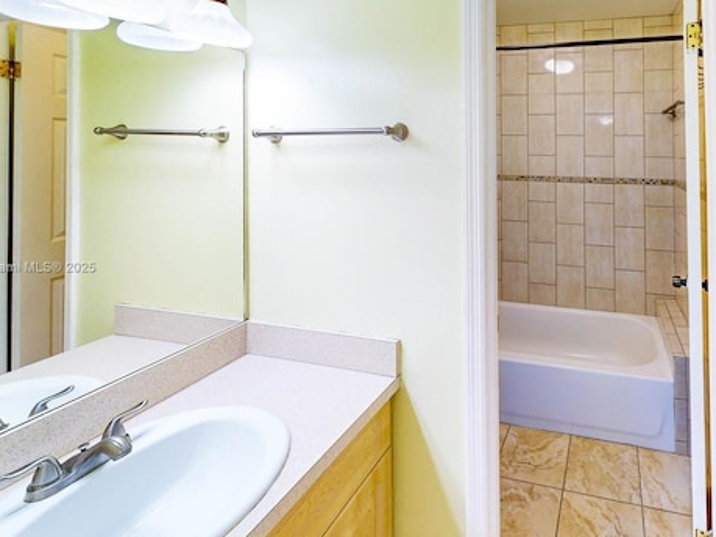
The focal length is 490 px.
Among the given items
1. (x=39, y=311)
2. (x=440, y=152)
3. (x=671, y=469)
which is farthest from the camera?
(x=671, y=469)

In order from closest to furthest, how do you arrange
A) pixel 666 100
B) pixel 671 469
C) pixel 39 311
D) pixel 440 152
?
pixel 39 311 < pixel 440 152 < pixel 671 469 < pixel 666 100

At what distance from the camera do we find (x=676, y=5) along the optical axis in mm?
2837

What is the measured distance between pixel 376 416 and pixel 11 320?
85 centimetres

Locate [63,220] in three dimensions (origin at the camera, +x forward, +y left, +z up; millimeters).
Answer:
(1127, 643, 104)

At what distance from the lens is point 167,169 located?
147cm

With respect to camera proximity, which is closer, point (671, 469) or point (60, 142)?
point (60, 142)

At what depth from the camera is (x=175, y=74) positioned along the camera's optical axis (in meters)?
1.49

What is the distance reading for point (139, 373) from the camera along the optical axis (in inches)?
48.6

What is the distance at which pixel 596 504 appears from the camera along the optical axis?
200cm

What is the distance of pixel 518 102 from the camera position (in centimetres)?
349

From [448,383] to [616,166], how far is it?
8.71 ft

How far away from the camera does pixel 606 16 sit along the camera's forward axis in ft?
10.1

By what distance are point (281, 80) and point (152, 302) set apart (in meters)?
0.76

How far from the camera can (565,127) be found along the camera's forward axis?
3382 millimetres

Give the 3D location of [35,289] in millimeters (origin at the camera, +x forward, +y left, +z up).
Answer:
(1080, 672, -44)

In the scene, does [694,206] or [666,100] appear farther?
[666,100]

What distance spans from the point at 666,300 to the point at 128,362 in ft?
10.8

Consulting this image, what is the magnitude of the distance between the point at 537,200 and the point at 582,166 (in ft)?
1.27

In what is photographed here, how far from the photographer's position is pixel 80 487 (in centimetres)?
92

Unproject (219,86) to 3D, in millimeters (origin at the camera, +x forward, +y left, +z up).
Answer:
(1558, 427, 565)

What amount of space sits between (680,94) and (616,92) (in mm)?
428

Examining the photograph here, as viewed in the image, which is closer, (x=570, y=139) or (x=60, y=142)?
(x=60, y=142)
